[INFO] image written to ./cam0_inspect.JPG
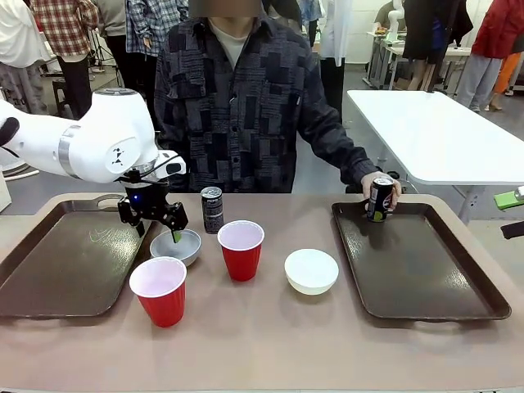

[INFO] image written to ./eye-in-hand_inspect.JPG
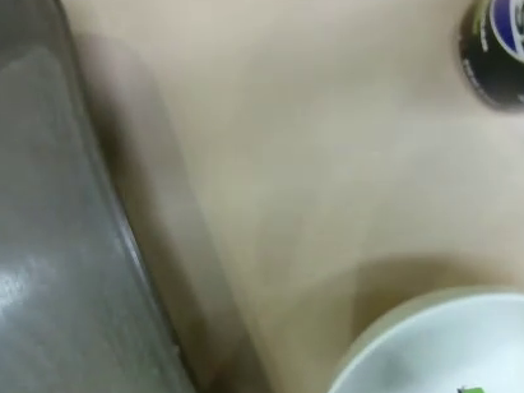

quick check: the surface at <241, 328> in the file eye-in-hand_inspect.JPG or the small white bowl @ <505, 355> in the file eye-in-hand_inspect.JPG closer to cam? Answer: the small white bowl @ <505, 355> in the file eye-in-hand_inspect.JPG
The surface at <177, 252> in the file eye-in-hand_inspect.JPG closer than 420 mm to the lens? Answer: yes
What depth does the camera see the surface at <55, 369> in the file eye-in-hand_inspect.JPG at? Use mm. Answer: 190 mm
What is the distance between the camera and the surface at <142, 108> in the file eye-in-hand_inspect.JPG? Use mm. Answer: 175 mm
